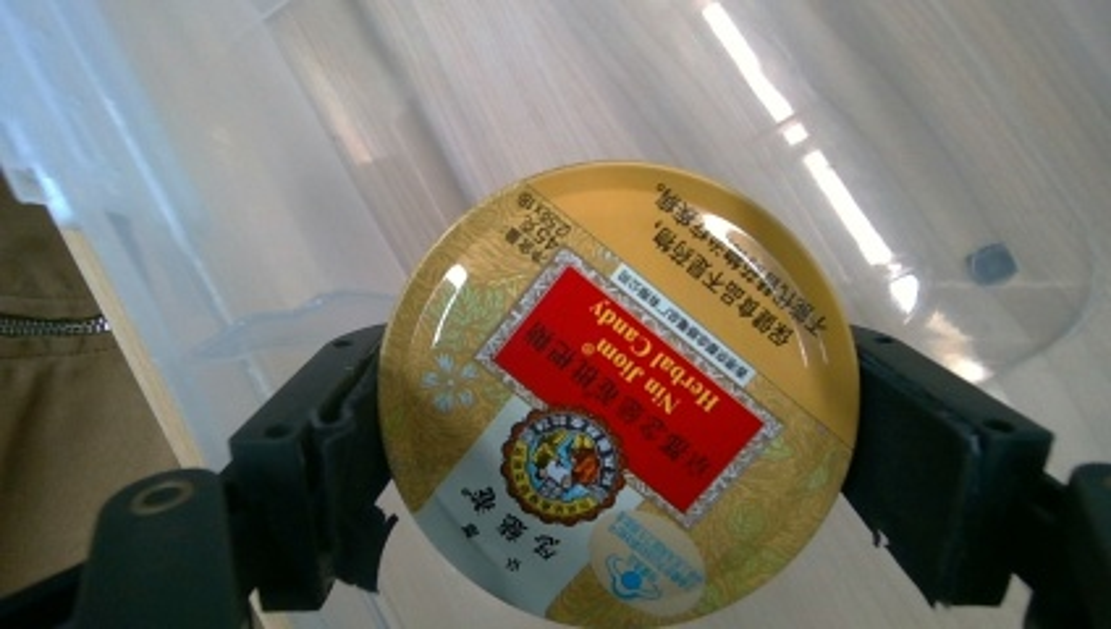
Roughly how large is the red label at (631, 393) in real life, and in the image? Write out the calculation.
Physical size ≈ 3.2 cm
Endpoints: (532, 313), (723, 468)
Apparent size = √((723 - 532)² + (468 - 313)²) = 246 px
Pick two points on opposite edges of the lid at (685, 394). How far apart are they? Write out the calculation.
Physical size ≈ 6.3 cm
Endpoints: (381, 394), (858, 394)
Apparent size = 858 - 381 = 477 px
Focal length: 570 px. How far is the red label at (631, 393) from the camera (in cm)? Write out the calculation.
Depth = focal length · physical size / apparent size = 570 · 3.2 / 246 = 7.4 cm
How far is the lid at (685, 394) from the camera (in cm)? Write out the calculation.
Depth = focal length · physical size / apparent size = 570 · 6.3 / 477 = 7.5 cm
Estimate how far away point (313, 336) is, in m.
0.186
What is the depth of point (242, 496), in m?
0.063
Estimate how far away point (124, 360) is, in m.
0.213
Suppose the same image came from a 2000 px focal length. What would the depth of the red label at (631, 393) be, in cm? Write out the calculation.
Depth = focal length · physical size / apparent size = 2000 · 3.2 / 246 = 26.0 cm
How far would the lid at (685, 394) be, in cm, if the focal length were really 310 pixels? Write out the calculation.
Depth = focal length · physical size / apparent size = 310 · 6.3 / 477 = 4.1 cm
